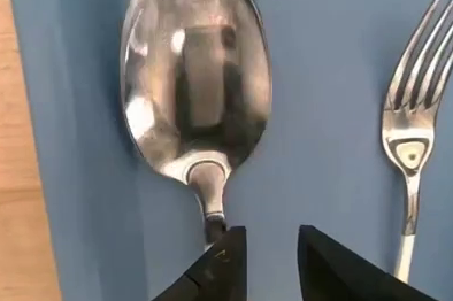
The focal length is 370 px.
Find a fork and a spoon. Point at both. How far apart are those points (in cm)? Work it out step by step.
Fork: at (414, 146), depth ≈ 13.6 cm
Spoon: at (196, 89), depth ≈ 11.0 cm
Offset in the image plane ≈ 7.8 cm
Depth offset = 13.6 − 11.0 = 2.6 cm
Distance = √(offset in the image plane² + depth offset²) = √(7.8² + 2.6²) = 8.2 cm
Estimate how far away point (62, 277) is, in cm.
11.9
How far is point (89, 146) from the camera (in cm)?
11.3
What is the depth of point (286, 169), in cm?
13.2
